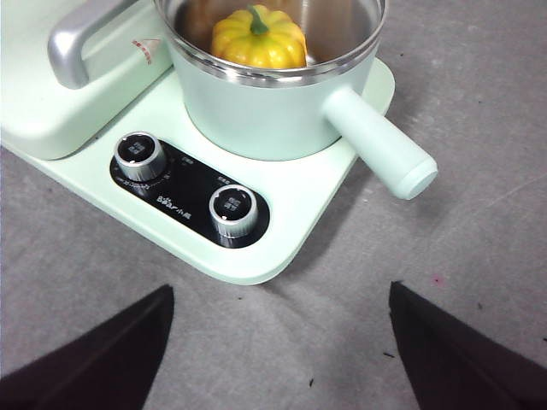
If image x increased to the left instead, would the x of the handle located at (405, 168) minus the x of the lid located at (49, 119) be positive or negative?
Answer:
negative
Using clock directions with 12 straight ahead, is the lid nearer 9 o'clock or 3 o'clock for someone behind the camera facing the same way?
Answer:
9 o'clock
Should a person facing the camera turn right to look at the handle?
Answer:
no
